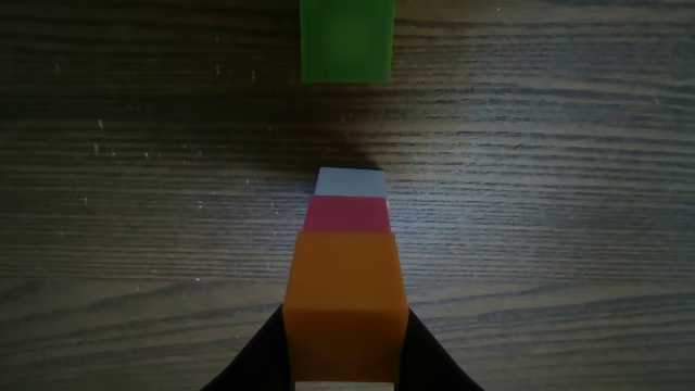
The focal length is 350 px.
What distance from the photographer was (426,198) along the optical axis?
0.148m

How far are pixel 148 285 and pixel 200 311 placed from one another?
2.9cm

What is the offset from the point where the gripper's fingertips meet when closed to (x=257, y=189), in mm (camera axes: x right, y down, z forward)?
(-35, -39, 51)

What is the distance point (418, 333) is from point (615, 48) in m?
0.120

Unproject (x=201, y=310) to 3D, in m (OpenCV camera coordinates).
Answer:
(-0.071, 0.058, 0.180)

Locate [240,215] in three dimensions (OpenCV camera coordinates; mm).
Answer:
(-43, 8, 154)

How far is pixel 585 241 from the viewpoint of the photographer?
0.509 ft

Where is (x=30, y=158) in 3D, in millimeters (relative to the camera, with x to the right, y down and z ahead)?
(-128, -16, 144)

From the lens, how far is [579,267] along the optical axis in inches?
6.36

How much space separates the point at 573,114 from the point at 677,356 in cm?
15.7

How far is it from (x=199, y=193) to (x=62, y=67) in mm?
66

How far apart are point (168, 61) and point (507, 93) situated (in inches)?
4.86

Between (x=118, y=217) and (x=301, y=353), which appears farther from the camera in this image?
(x=118, y=217)

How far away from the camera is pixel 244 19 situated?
119 millimetres

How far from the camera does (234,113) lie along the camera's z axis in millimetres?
134

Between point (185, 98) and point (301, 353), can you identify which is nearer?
point (301, 353)

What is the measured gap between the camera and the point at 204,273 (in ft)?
0.554

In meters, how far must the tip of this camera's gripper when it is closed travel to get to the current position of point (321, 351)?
0.018

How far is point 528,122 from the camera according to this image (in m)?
0.132

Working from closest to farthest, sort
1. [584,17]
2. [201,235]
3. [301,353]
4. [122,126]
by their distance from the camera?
1. [301,353]
2. [584,17]
3. [122,126]
4. [201,235]

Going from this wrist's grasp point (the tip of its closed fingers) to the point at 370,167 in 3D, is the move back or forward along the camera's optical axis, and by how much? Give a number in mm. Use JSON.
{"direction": "forward", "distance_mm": 46}

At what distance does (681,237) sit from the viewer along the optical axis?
15.3 centimetres

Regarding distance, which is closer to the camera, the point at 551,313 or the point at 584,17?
the point at 584,17

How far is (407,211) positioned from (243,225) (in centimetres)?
7.2

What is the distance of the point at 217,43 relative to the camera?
123 millimetres

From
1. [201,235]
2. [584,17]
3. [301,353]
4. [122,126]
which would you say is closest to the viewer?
[301,353]

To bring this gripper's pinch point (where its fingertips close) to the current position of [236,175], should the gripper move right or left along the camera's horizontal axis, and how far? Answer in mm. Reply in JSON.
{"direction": "left", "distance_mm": 43}
